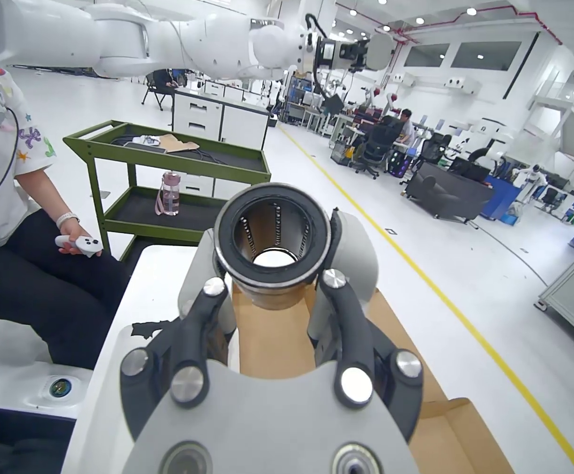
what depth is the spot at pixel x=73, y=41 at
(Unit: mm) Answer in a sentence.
The spot at pixel x=73, y=41 lies at roughly 297 mm from the camera.
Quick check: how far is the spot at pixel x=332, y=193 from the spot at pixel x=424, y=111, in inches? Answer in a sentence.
The real-world distance between the spot at pixel x=332, y=193 and the spot at pixel x=424, y=111 is approximately 190.5 in.
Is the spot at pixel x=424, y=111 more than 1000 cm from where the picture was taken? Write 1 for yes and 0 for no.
0
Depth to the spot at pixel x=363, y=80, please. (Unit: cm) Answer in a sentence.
The camera is separated from the spot at pixel x=363, y=80 by 546.7 cm.
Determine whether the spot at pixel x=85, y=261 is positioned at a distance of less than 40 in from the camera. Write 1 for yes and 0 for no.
1
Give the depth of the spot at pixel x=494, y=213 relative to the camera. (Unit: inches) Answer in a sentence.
Relative to the camera, the spot at pixel x=494, y=213 sits at a depth of 119.3 in.
